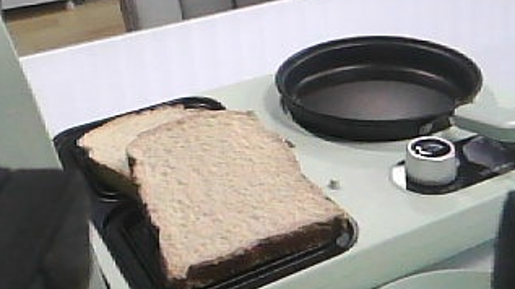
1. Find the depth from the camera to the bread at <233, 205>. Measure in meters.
About 0.473 m from the camera.
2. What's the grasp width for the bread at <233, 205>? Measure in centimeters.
Approximately 9.9 cm.
